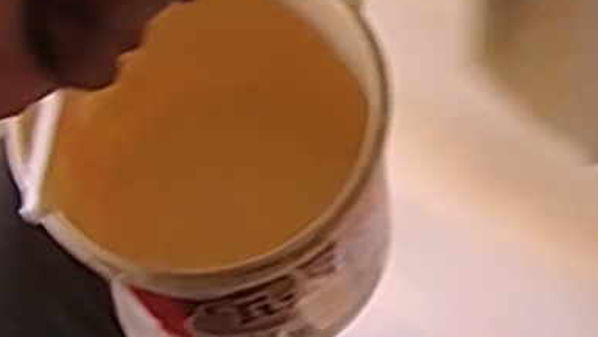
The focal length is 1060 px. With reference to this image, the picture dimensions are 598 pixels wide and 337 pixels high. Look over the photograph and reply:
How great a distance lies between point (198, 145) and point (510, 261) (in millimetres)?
665

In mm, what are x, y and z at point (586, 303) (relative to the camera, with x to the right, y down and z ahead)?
(318, 149, 1172)

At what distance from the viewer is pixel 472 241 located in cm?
124.6

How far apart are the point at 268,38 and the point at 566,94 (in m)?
0.280

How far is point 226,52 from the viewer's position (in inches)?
24.59

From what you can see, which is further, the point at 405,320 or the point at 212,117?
the point at 405,320

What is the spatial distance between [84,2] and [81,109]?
227mm

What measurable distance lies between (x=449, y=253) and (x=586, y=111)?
895 millimetres

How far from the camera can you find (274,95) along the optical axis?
2.121 ft

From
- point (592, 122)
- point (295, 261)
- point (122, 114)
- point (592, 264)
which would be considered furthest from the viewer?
point (592, 264)

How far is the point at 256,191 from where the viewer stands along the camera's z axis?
0.667 metres

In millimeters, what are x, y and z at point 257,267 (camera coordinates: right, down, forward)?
(-18, 44, 477)

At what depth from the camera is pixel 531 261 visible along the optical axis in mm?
1212

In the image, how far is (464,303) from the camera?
4.078ft

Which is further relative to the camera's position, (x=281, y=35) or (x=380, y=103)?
(x=281, y=35)

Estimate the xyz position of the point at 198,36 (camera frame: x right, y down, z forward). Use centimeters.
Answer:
(-5.8, -7.6, 61.4)

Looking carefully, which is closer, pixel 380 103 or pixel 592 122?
pixel 592 122

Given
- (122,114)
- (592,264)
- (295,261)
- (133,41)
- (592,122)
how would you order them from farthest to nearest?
(592,264), (122,114), (295,261), (133,41), (592,122)

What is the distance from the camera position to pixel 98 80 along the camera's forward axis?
420 mm

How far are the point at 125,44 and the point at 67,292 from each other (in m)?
0.308

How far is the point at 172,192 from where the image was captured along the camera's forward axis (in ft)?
2.141

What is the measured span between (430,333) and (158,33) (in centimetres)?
74.3

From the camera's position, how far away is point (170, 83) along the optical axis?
623 mm
